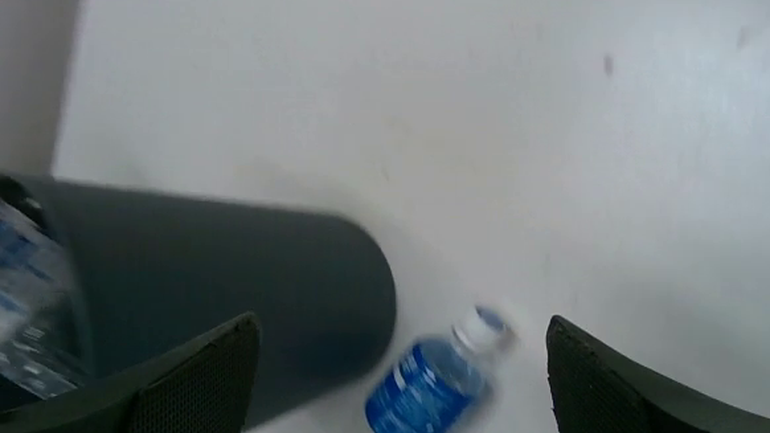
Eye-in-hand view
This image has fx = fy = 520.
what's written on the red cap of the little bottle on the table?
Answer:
the cap is white, not red
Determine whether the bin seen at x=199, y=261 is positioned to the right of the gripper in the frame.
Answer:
no
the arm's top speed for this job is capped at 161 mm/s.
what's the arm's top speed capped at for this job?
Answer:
the arm's top speed is capped at 161 mm/s.
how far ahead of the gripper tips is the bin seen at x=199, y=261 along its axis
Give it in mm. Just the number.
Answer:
98
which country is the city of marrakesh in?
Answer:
marrakesh is in morocco.
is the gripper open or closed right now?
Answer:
it's open
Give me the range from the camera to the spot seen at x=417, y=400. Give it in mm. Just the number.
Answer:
353
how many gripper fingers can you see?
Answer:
two
